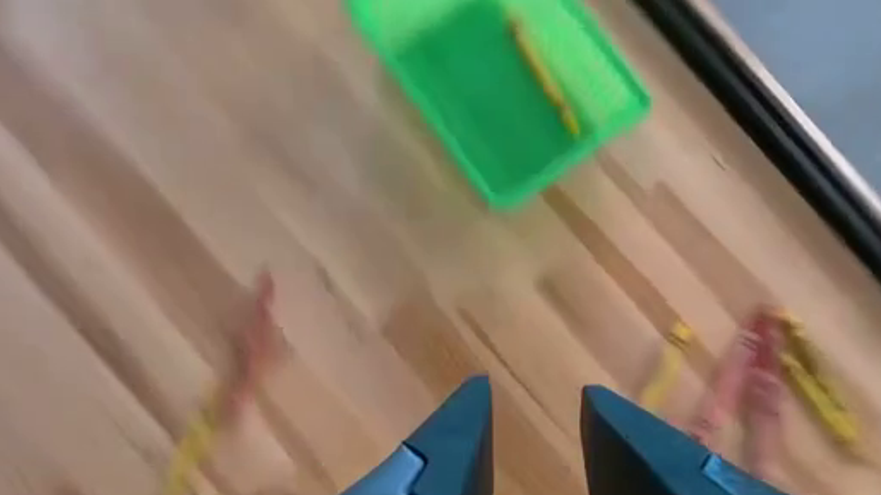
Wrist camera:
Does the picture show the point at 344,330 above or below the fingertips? Above.
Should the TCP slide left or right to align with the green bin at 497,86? Left.
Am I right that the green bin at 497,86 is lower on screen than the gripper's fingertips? No.
